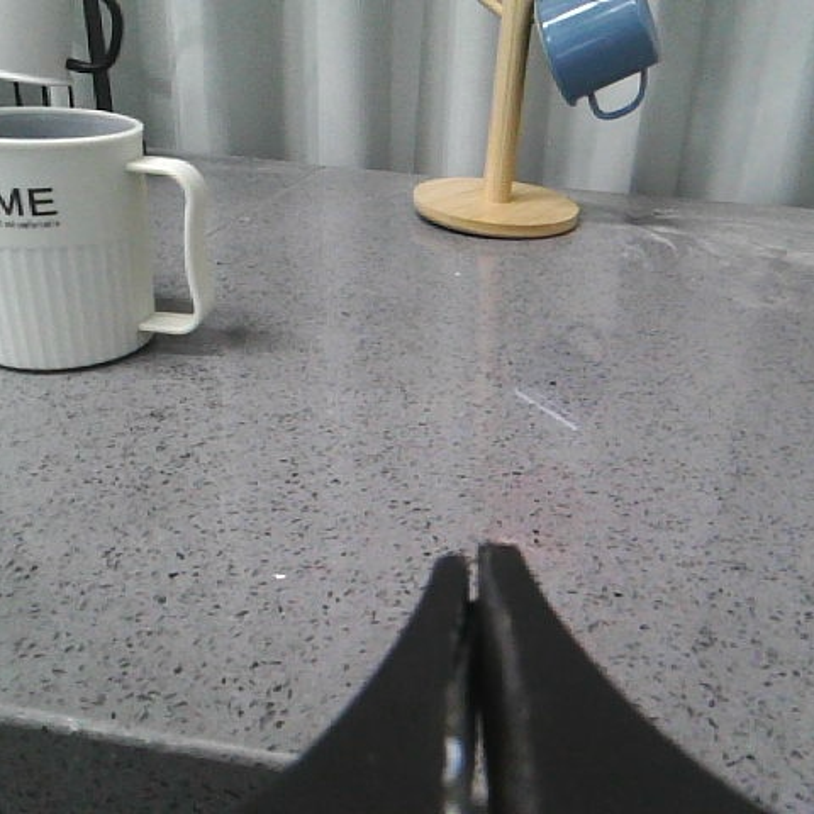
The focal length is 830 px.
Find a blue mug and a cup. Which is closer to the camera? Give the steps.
Blue mug: at (597, 41), depth ≈ 53.3 cm
Cup: at (39, 185), depth ≈ 31.6 cm
Comparison: 31.6 < 53.3
Answer: cup
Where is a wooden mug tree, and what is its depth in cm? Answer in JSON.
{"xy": [492, 204], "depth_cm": 61.5}
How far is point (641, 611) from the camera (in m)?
0.242
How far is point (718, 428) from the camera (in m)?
0.348
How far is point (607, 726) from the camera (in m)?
0.072
